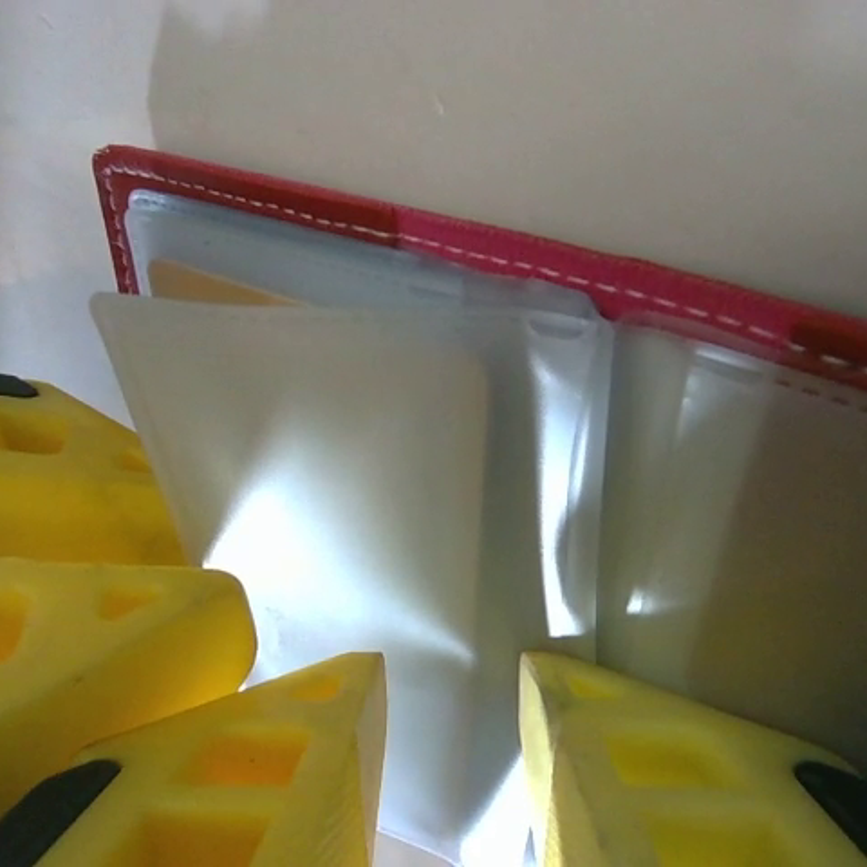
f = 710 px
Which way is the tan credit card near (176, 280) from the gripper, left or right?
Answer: left
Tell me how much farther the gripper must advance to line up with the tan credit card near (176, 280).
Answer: 1.2 in
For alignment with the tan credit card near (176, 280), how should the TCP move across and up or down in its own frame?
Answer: 1.6 in to the left, then 1.8 in up
